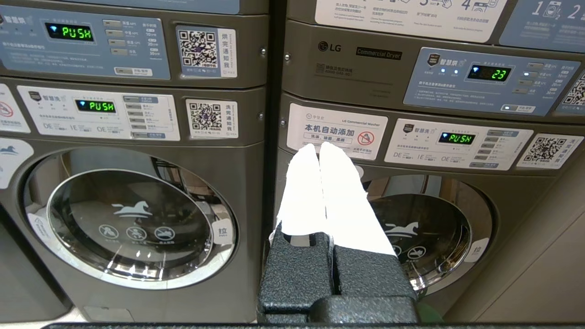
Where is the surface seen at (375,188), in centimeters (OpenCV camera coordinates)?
(18.3, 5.2, 68.1)

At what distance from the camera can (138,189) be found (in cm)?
71.9

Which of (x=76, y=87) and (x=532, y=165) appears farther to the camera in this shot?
(x=532, y=165)

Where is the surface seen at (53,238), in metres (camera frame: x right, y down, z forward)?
(-0.652, 0.198, 0.793)

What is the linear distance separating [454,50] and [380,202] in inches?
14.39

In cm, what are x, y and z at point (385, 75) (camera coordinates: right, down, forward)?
(15.5, -15.5, 51.4)

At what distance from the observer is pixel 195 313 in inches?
41.91

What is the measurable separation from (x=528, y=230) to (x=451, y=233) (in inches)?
8.69

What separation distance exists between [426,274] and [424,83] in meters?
0.637

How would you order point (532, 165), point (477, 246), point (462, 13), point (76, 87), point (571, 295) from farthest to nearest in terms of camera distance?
point (571, 295) → point (477, 246) → point (532, 165) → point (76, 87) → point (462, 13)

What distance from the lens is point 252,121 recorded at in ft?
2.041

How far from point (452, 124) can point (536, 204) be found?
0.388 metres

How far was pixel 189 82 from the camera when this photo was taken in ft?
1.798

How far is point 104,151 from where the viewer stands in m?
0.633

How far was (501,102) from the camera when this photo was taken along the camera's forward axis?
538 millimetres

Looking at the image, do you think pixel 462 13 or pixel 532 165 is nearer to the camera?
pixel 462 13

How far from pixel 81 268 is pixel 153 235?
0.269m

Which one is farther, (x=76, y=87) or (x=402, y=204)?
(x=402, y=204)

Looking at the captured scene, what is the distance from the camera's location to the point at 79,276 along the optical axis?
904 millimetres

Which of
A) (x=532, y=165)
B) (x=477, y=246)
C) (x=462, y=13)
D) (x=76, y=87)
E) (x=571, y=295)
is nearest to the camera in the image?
(x=462, y=13)

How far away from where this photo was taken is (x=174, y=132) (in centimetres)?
61.0

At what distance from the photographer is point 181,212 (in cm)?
77.1

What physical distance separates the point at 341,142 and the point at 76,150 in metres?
0.560
